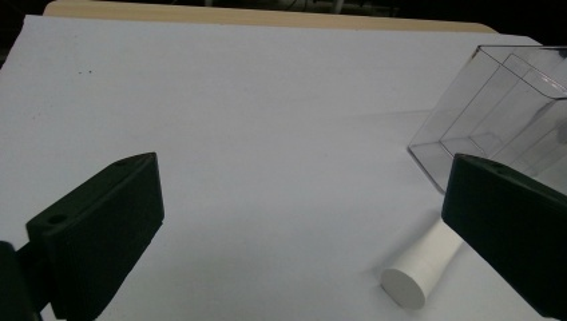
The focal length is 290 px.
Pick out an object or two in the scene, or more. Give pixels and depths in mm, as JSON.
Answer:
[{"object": "cylinder", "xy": [419, 272], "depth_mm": 165}, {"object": "box", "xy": [494, 121], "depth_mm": 207}]

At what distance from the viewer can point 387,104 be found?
31.9 centimetres

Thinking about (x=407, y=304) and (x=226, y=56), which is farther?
(x=226, y=56)

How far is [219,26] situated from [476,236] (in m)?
0.367

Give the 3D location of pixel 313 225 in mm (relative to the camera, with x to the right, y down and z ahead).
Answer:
(21, 45, 202)

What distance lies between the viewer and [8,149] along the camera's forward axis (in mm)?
195

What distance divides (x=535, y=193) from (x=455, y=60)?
17.41 inches

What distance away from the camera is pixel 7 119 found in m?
0.211

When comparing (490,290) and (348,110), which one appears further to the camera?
(348,110)

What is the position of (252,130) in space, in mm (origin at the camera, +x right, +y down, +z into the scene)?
(-27, -26, 253)

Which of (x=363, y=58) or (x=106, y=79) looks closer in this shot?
(x=106, y=79)

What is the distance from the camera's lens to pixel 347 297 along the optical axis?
17.4cm

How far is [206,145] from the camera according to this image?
232 mm

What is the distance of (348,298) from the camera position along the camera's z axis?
0.567ft

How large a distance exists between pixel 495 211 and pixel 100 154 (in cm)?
22.9

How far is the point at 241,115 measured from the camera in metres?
0.263

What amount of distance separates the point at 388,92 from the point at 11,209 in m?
0.344

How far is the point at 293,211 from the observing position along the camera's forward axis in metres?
0.206
